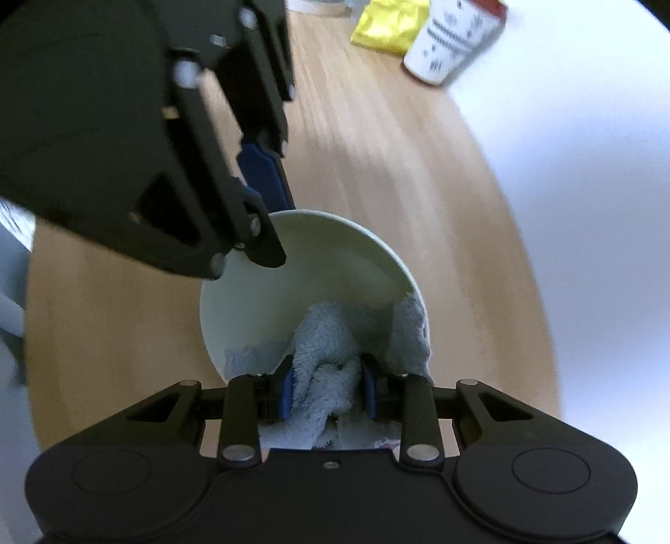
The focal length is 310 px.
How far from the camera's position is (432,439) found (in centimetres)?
6.0

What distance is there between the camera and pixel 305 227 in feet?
0.449

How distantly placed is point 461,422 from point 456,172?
0.989ft

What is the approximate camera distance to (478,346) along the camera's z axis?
0.243m

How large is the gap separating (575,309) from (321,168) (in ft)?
1.001

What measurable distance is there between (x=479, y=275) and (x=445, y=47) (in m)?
0.303

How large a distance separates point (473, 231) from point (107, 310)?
31.7 cm

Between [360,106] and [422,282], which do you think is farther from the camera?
[360,106]

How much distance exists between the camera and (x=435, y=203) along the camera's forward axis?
0.276 m

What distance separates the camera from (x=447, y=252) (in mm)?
262

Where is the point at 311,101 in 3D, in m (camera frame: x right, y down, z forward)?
(-0.016, -0.184, 0.267)

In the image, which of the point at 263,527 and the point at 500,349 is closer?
the point at 263,527

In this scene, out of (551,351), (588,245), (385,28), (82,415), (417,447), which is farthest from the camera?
(385,28)

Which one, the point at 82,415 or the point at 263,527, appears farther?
the point at 82,415

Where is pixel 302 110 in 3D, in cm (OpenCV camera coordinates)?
(-2.3, -16.8, 25.9)

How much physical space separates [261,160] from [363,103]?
0.230 metres

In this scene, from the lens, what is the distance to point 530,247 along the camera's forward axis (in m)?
0.315

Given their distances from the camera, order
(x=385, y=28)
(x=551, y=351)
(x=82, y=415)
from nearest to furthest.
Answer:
(x=82, y=415), (x=551, y=351), (x=385, y=28)

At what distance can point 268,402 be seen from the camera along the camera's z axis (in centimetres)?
9.2

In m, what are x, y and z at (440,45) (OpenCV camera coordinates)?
(0.147, -0.316, 0.293)

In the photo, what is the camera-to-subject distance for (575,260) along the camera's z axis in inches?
10.18

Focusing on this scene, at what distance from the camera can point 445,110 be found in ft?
1.139

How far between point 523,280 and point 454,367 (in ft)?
0.492
